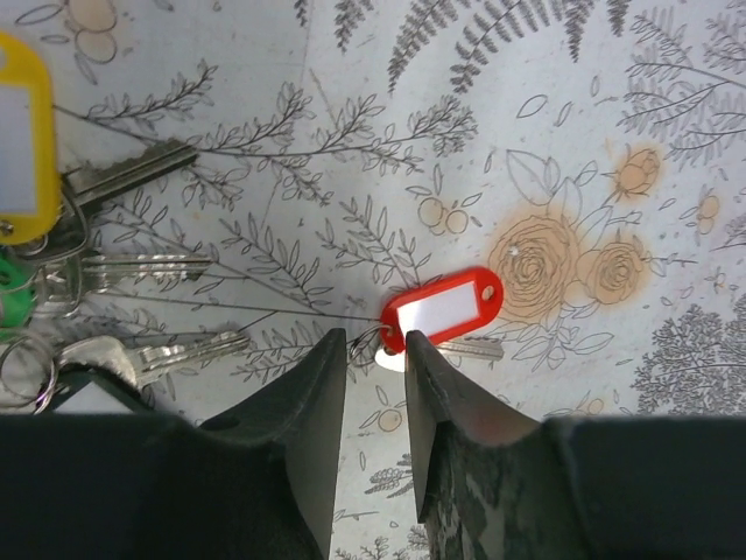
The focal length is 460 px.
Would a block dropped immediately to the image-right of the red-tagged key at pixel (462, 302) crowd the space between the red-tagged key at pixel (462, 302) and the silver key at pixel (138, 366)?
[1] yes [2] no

2

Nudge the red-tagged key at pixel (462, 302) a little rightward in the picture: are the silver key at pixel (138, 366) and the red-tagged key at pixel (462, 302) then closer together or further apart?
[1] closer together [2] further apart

2

